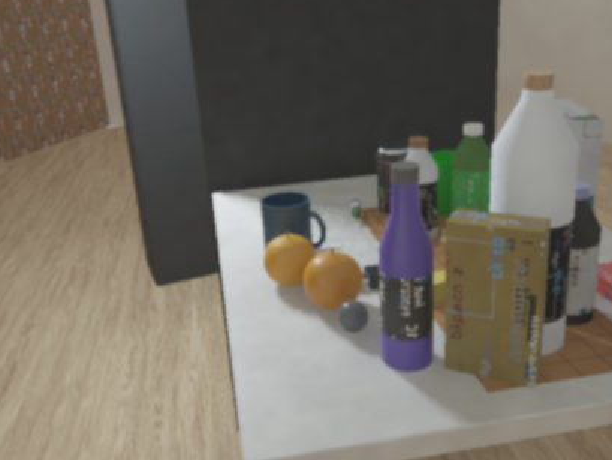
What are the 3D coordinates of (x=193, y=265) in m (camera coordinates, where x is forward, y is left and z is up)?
(2.429, 0.420, -0.134)

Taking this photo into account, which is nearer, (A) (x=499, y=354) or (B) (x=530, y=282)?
(B) (x=530, y=282)

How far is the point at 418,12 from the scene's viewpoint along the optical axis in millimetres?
1330

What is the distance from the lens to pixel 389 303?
70.6 centimetres

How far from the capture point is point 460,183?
1064 millimetres

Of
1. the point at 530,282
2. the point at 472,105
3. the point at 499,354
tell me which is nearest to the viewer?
the point at 530,282

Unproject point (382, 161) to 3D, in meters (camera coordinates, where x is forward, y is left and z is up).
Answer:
(1.148, -0.136, 0.123)

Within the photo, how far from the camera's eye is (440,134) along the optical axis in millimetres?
1434

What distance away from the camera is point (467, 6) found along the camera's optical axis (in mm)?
1343

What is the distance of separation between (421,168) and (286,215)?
228 mm

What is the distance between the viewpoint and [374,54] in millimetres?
1346

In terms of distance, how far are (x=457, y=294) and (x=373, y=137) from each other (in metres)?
0.772

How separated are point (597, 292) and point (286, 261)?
419 millimetres

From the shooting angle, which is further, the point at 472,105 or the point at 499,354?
the point at 472,105

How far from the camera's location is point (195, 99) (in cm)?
222.8

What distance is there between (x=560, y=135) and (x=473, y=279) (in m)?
0.171

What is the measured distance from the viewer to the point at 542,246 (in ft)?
2.053
